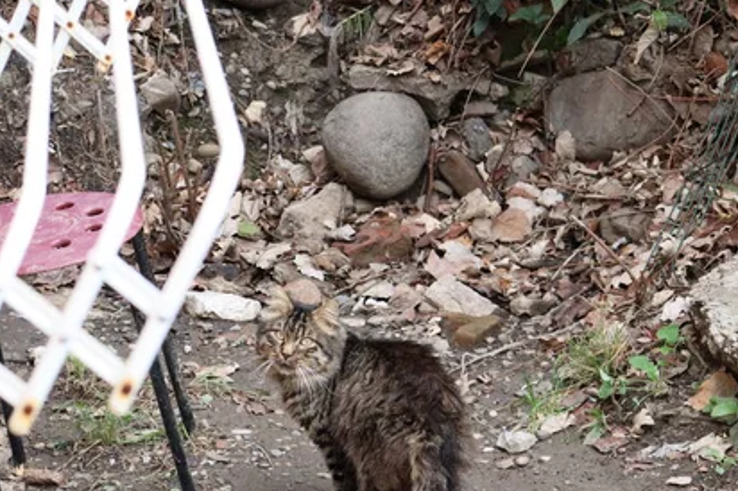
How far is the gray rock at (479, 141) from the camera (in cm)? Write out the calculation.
Opposite edges: (468, 118), (483, 158)
Real span ≈ 23.3 cm
Apparent span = √((483 - 468)² + (158 - 118)²) = 43 px
Focal length ≈ 1430 px
Depth = focal length · real span / apparent span = 1430 · 23.3 / 43 = 774.9 cm
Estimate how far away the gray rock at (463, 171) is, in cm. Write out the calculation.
Opposite edges: (442, 152), (474, 190)
Real span ≈ 25.9 cm
Apparent span = √((474 - 442)² + (190 - 152)²) = 50 px
Depth = focal length · real span / apparent span = 1430 · 25.9 / 50 = 740.7 cm
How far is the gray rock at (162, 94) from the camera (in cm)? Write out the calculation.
Opposite edges: (139, 93), (181, 93)
Real span ≈ 22.4 cm
Apparent span = 181 - 139 = 42 px
Depth = focal length · real span / apparent span = 1430 · 22.4 / 42 = 762.7 cm
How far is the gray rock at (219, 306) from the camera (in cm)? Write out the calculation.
Opposite edges: (186, 302), (260, 311)
Real span ≈ 34.8 cm
Apparent span = √((260 - 186)² + (311 - 302)²) = 75 px
Depth = focal length · real span / apparent span = 1430 · 34.8 / 75 = 663.5 cm
